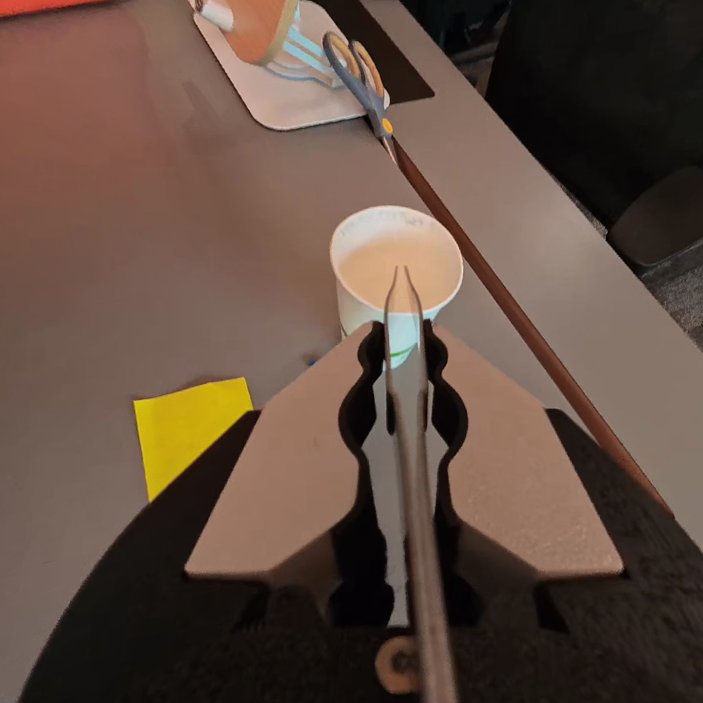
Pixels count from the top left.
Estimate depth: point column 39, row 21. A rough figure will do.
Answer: 0.53 m
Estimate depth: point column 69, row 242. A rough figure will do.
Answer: 0.40 m
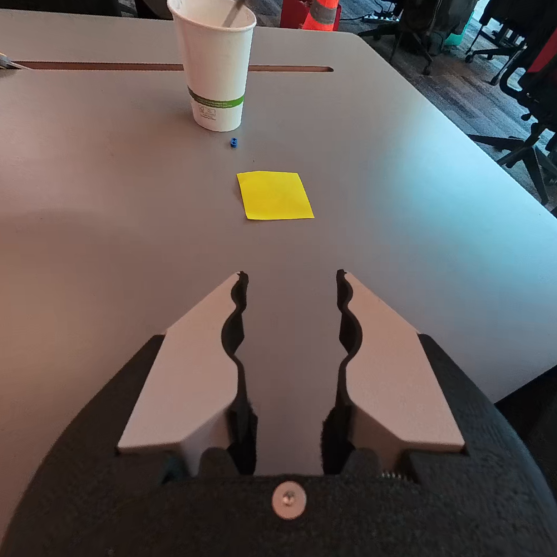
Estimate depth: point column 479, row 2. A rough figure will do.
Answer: 3.47 m
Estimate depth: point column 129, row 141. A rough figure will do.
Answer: 0.36 m
